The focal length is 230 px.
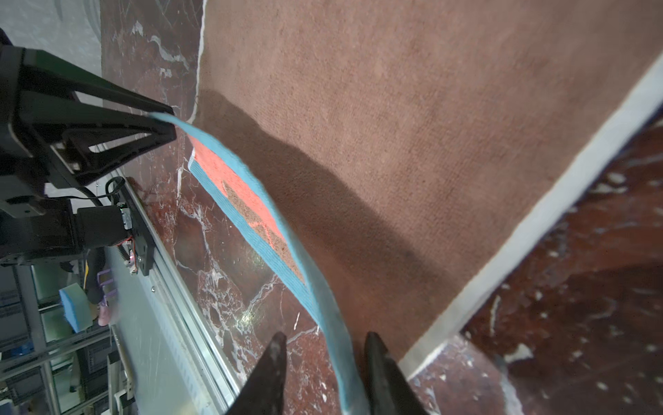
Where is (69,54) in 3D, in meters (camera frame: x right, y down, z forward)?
(-0.518, -0.297, 0.479)

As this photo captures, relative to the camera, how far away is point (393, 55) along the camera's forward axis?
0.107 metres

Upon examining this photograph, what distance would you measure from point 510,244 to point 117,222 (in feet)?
1.653

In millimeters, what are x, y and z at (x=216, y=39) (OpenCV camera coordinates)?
(-86, -129, 190)

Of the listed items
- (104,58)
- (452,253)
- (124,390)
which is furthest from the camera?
(124,390)

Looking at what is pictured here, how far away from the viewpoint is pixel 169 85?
0.881 ft

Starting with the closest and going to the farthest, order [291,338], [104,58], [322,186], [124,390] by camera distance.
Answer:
[322,186] < [291,338] < [104,58] < [124,390]

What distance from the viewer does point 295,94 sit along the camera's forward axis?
0.144 m

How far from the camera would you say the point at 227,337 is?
0.242 m

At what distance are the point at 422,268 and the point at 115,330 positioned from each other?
836 millimetres

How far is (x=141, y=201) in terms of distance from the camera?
387 millimetres

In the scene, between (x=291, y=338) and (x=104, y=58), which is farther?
(x=104, y=58)

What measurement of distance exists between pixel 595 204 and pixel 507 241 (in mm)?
26

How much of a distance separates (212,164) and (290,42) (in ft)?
0.390

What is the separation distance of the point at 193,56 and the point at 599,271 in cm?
30.7

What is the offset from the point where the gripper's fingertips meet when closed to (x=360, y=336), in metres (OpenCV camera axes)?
(0.022, 0.017, 0.038)

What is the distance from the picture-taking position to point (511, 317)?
0.299 feet

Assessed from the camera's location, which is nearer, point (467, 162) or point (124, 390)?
point (467, 162)

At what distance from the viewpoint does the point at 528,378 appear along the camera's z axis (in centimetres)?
9.0

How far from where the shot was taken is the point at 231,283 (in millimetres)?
226

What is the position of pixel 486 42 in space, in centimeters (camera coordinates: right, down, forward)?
(6.1, -5.8, 8.7)

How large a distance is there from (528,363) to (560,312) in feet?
0.075

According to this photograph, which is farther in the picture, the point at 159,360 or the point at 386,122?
the point at 159,360

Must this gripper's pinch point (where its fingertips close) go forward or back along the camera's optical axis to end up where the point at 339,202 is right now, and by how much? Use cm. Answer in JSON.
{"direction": "forward", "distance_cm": 3.6}

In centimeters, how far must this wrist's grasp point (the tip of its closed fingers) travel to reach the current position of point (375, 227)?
5.6

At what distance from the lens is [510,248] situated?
87 mm

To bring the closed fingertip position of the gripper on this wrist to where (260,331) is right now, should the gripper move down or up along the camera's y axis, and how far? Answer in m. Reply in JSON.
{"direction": "down", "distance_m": 0.048}
